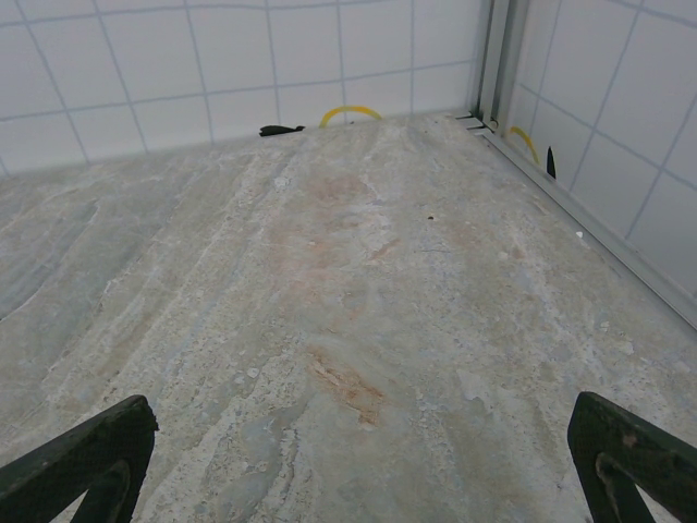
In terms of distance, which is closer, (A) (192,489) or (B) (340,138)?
(A) (192,489)

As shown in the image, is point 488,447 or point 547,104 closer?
point 488,447

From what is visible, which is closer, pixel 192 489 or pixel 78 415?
pixel 192 489

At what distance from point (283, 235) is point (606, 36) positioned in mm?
302

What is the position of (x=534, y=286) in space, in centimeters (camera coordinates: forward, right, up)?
(25.8, 11.0, -1.5)

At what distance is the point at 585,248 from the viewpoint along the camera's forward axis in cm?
28.1

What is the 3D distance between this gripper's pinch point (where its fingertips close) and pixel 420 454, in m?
0.11

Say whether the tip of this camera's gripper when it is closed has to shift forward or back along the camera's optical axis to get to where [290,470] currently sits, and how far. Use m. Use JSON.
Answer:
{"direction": "forward", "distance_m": 0.087}

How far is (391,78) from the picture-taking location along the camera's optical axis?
46.7 centimetres

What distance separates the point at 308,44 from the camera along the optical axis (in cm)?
42.6

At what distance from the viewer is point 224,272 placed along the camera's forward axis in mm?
279

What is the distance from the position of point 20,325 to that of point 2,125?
0.892 feet

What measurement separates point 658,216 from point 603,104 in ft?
0.34

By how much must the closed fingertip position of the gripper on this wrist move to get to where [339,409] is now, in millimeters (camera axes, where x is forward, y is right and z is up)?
(108, -8, -35)

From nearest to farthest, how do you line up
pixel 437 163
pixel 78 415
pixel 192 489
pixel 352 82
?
pixel 192 489 → pixel 78 415 → pixel 437 163 → pixel 352 82

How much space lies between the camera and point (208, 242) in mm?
305

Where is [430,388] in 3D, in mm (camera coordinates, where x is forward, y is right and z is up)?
(209, 38, -62)

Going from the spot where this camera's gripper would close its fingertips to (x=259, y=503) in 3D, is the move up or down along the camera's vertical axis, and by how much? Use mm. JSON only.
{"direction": "down", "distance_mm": 64}

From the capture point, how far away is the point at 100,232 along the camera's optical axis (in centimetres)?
32.0

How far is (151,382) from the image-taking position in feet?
0.72

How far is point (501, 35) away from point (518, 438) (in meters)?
0.41

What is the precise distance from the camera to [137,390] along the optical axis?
8.47 inches

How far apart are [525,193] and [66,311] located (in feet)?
1.09

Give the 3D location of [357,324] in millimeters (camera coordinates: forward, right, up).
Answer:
(242, 3, -35)

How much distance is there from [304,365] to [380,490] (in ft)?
0.24

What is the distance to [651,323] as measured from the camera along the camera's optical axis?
9.16 inches

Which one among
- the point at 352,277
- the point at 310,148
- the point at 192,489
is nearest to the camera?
the point at 192,489
